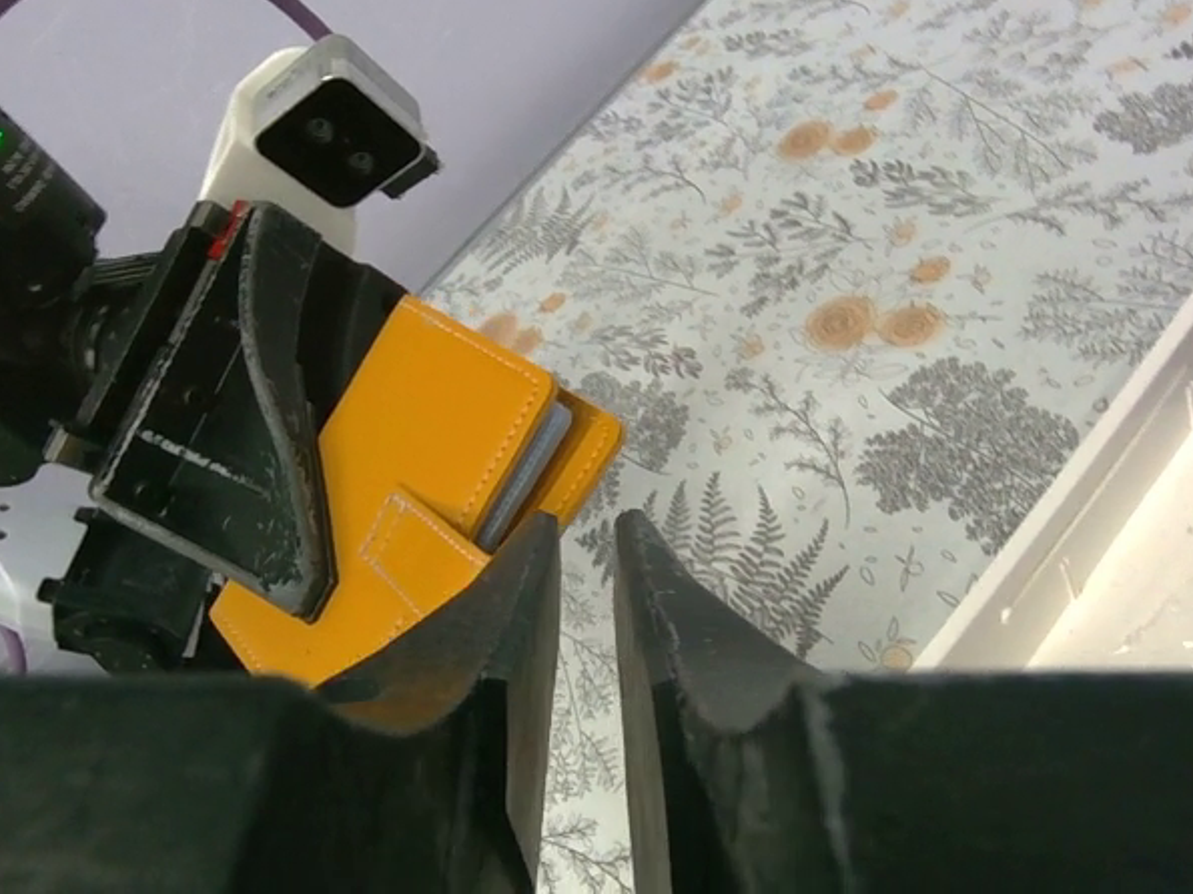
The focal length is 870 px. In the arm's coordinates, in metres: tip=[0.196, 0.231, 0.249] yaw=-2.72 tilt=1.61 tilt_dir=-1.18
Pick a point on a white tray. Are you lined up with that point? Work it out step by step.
White tray: at (1139, 582)
Going straight down, the gripper lands at: (955, 877)
Offset right in the image ≈ 0.094 m
Offset up in the image ≈ 0.086 m
Image right, in the arm's axes = (cos(yaw), sin(yaw)) = (cos(-2.72), sin(-2.72)) = (-0.912, -0.409)
Image up, in the arm's axes = (-sin(yaw), cos(yaw)) = (0.409, -0.912)
Move = offset right × image right + offset up × image up = 0.094 × (-0.912, -0.409) + 0.086 × (0.409, -0.912) = (-0.051, -0.117) m
New position = tip + move = (0.196, 0.231) + (-0.051, -0.117) = (0.145, 0.114) m
Length of the move = √((-0.051)² + (-0.117)²) = 0.128 m
Lined up (within 0.02 m)? 0.128 ≥ 0.02, so no
